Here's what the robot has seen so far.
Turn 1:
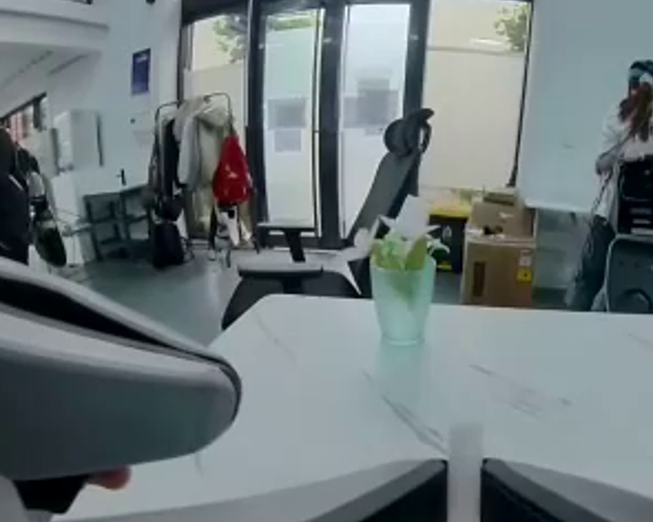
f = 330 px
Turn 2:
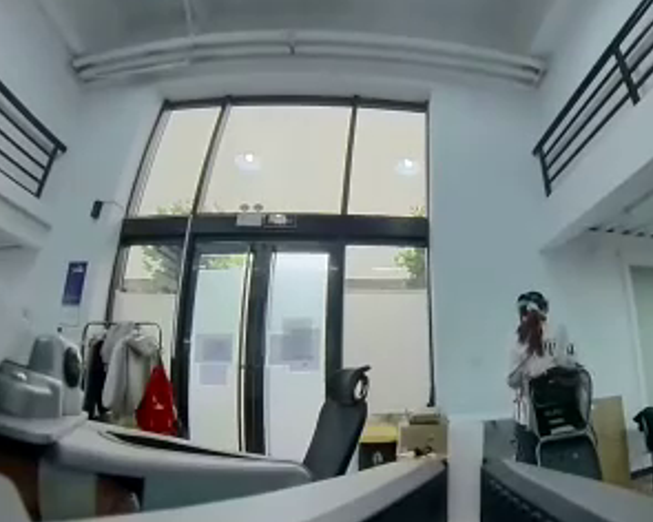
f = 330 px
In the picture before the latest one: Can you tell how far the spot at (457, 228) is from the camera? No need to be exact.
8 ft
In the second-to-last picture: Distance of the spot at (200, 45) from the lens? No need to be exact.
11 ft
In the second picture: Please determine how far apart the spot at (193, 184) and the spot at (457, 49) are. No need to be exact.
11 ft
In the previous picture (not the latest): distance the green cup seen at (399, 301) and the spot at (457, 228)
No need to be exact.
8 ft
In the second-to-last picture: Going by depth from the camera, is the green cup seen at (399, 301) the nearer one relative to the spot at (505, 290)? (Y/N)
Y
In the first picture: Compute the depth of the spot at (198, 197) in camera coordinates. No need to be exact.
13 ft
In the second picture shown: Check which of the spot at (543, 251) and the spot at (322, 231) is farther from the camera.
the spot at (322, 231)
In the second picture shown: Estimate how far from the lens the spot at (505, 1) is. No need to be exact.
10 ft
